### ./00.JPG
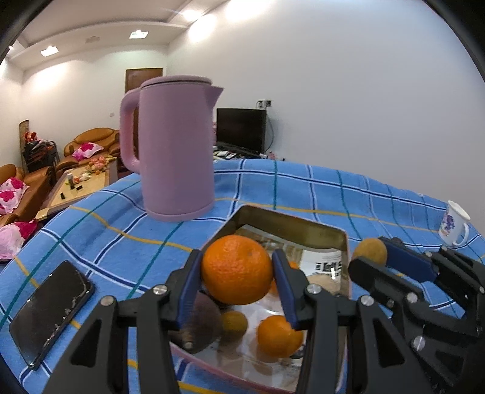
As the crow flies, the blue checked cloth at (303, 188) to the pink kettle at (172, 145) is 26.5 cm.
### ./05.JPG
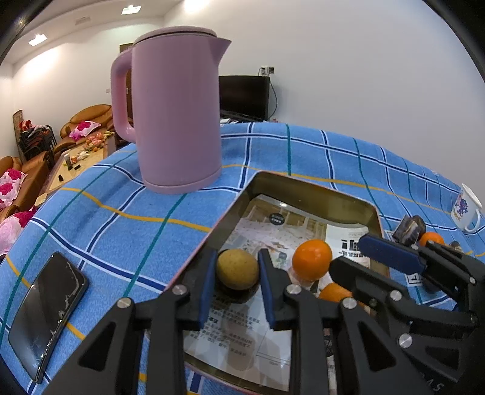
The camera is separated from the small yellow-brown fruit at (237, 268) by 10.2 cm.
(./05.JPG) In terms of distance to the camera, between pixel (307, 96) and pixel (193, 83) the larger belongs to pixel (307, 96).
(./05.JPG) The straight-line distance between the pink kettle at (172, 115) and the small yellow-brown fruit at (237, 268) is 18.9 cm.
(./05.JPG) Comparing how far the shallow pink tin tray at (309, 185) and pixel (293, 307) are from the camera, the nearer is pixel (293, 307).
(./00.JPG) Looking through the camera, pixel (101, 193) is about 29.5 cm away.
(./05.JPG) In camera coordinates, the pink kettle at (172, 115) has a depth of 19.4 cm.
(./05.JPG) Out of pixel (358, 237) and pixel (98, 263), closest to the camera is pixel (98, 263).
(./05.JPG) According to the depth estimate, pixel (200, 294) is 7.7 cm from the camera.
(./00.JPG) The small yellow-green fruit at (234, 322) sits 13.0 cm from the camera.
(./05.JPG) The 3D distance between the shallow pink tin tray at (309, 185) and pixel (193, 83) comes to 18.0 cm.
